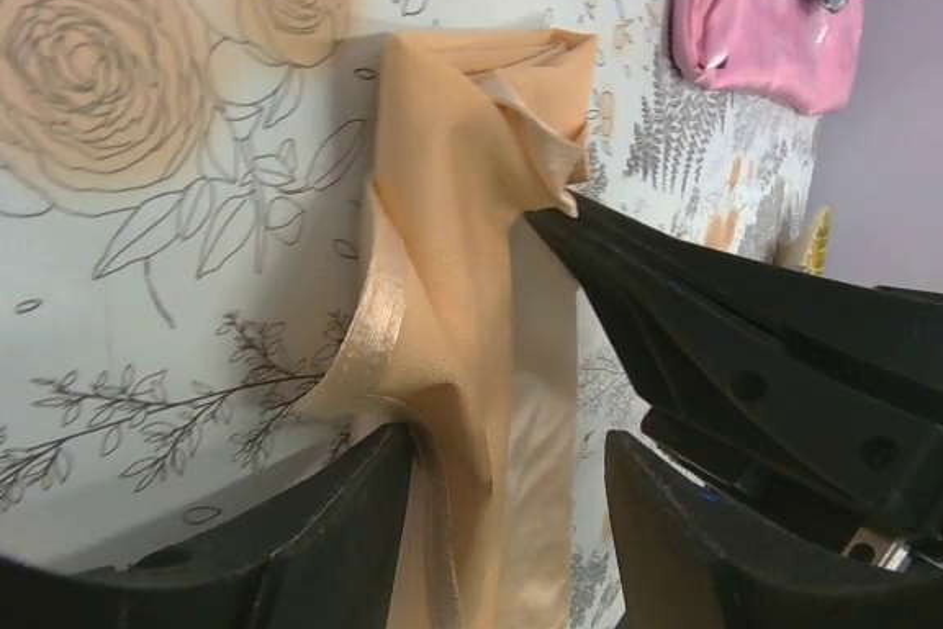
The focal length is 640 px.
Operator: How far past the fingertips, in the pointing direction, is the cloth at pixel (791,45)?
A) 0.66 m
B) 0.17 m
C) 0.34 m
D) 1.27 m
Robot: C) 0.34 m
Operator: Which side of the fingers is the cloth at pixel (791,45) on, and how far over?
A) right by 0.18 m
B) left by 0.18 m
Robot: A) right by 0.18 m
